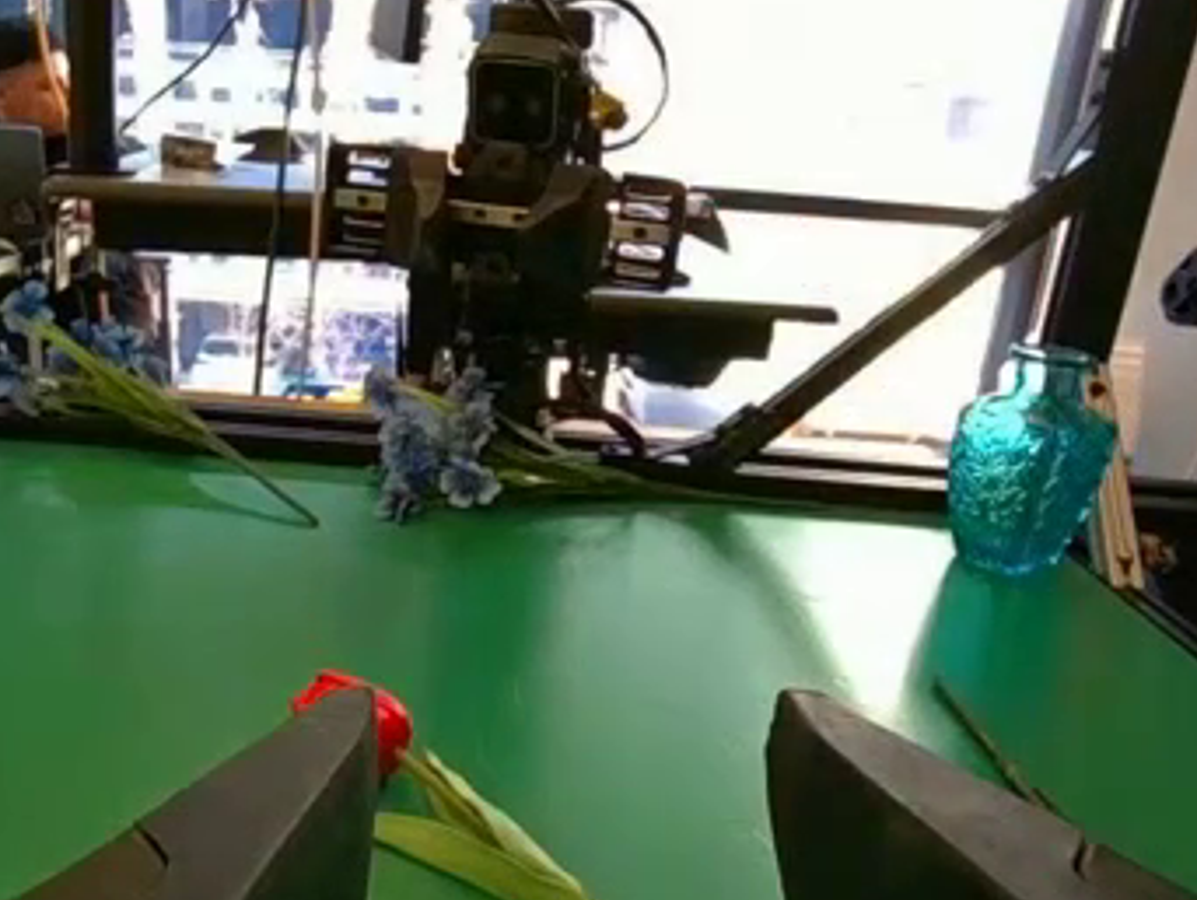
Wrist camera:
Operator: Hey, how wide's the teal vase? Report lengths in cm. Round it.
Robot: 8 cm
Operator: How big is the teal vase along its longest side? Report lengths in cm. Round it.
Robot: 14 cm
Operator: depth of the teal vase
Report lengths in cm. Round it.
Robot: 65 cm
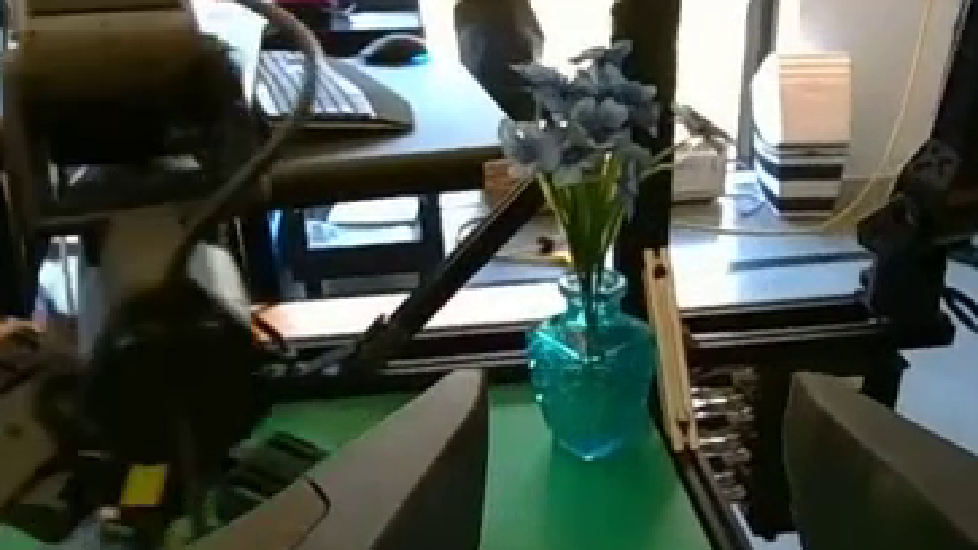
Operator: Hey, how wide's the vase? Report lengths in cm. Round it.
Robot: 8 cm
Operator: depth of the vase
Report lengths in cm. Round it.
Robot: 58 cm
